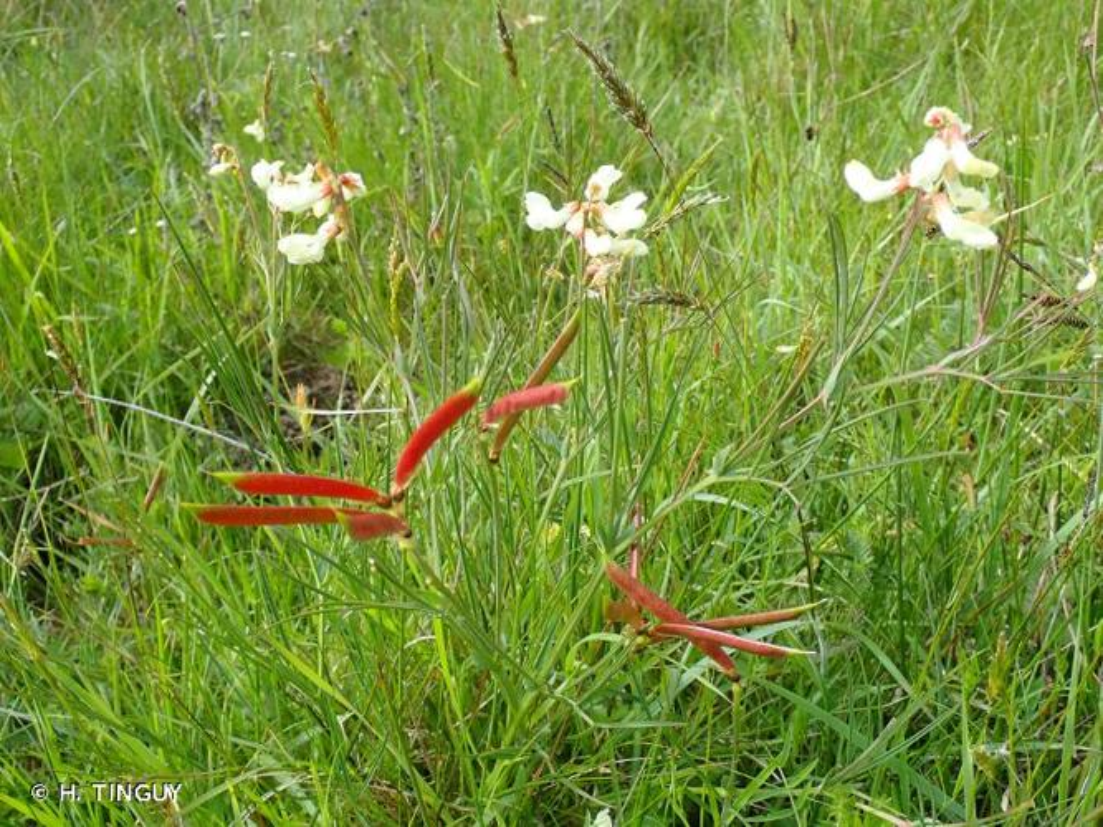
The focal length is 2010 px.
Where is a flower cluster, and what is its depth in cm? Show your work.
Position in the image: (940, 182)
Edge pixels: (850, 161), (993, 215)
Span in the image = √((993 − 850)² + (215 − 161)²) = 153 px
Actual span ≈ 4.3 cm
Depth = focal length × actual span / span in the image = 2010 × 4.3 / 153 = 56.5 cm
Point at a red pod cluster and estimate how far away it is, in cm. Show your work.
Position in the image: (705, 627)
Edge pixels: (606, 573), (807, 654)
Span in the image = √((807 − 606)² + (654 − 573)²) = 217 px
Actual span ≈ 6.3 cm
Depth = focal length × actual span / span in the image = 2010 × 6.3 / 217 = 58.4 cm
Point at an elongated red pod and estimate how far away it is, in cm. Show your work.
Position in the image: (301, 487)
Edge pixels: (214, 475), (389, 498)
Span in the image = √((389 − 214)² + (498 − 475)²) = 177 px
Actual span ≈ 4.3 cm
Depth = focal length × actual span / span in the image = 2010 × 4.3 / 177 = 48.8 cm
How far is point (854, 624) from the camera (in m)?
0.716
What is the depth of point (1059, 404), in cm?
84.7
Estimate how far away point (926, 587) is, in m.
0.724
